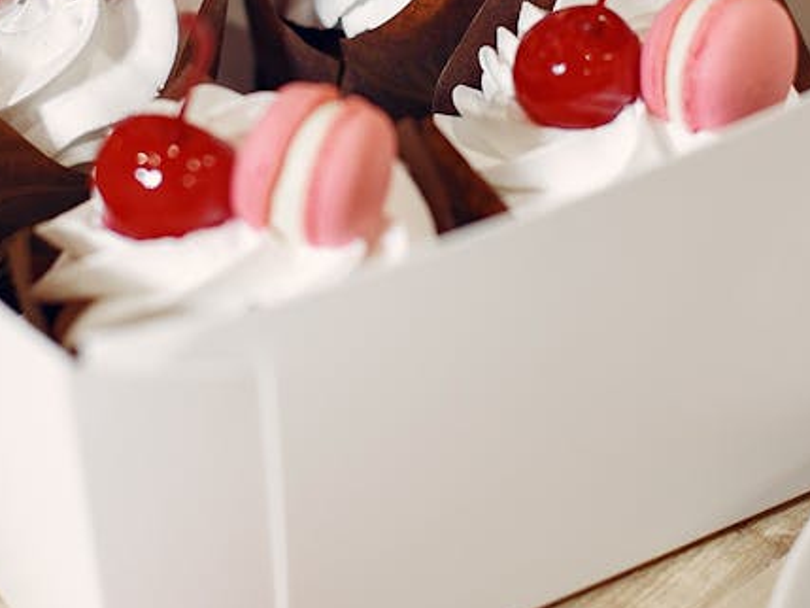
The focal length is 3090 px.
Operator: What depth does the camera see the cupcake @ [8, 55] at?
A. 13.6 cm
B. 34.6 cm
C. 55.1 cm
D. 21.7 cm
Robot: C. 55.1 cm
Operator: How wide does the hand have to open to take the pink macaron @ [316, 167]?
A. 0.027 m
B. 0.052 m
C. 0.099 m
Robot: A. 0.027 m
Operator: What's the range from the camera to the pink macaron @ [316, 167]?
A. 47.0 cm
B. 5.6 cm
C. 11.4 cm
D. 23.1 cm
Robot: A. 47.0 cm
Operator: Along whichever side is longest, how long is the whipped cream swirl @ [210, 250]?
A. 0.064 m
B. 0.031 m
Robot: A. 0.064 m
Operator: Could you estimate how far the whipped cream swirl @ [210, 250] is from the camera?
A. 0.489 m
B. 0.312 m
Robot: A. 0.489 m
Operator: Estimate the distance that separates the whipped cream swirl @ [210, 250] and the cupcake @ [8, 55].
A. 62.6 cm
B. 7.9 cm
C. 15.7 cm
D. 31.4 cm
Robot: B. 7.9 cm
